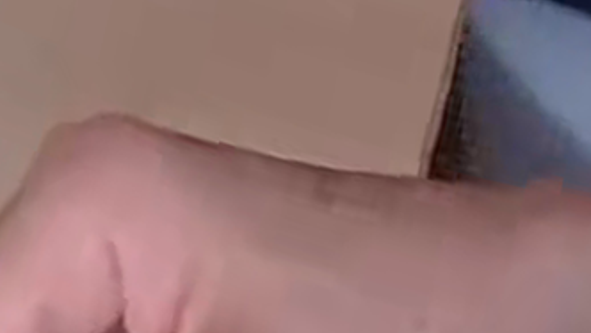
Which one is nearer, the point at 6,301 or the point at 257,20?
the point at 6,301

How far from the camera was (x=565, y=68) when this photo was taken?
1.979 feet

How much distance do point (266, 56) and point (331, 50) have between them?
2.3 cm

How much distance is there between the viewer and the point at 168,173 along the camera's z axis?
23.8cm

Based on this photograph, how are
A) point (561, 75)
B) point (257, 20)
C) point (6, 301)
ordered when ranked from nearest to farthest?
point (6, 301) → point (257, 20) → point (561, 75)

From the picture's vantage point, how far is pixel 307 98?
48.7cm

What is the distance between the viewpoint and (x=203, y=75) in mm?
487

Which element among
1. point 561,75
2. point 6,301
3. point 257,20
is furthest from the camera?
point 561,75

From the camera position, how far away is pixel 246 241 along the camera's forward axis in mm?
237

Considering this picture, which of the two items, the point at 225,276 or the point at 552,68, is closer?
the point at 225,276

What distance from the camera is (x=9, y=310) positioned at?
230mm

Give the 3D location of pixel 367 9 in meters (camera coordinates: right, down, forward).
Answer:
(0.026, -0.056, 0.488)

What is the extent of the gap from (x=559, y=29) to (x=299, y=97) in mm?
177

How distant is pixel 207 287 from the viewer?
23.4cm

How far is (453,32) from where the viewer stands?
1.625ft

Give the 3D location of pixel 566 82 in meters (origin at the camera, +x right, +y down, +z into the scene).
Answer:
(0.118, -0.036, 0.599)

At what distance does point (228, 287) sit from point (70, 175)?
3.3 centimetres

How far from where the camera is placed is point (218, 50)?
486 mm

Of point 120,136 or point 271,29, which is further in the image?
point 271,29

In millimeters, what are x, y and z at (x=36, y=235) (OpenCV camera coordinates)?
(-44, 12, 231)

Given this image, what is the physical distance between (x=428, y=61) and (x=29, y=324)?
28.4 cm
